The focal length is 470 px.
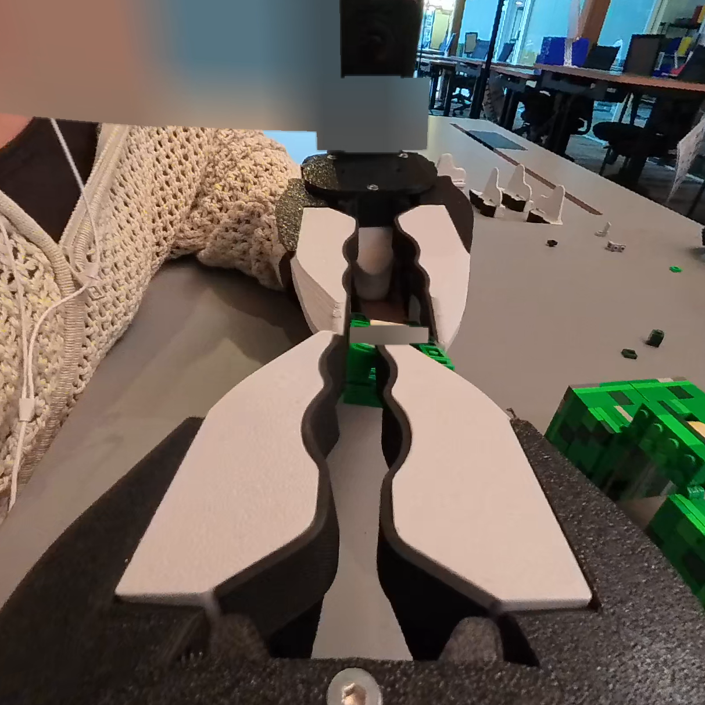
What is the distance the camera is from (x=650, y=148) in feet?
10.131

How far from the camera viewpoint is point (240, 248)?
0.358 m

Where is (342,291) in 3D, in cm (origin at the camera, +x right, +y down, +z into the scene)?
(-0.4, -2.4, 19.1)

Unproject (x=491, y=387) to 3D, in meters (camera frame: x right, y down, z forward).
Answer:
(0.088, 0.022, 0.291)

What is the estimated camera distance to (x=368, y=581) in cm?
17.7

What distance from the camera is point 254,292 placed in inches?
14.56

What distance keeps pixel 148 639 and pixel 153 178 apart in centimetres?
33.2

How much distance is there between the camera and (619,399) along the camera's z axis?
8.17 inches

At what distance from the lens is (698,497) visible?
0.531 feet

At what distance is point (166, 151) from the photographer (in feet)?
1.102

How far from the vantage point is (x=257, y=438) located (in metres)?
0.089

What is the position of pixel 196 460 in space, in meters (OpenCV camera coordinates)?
(-0.028, 0.020, 0.084)

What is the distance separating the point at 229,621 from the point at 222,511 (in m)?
0.019

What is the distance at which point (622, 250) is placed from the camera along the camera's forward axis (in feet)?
1.729
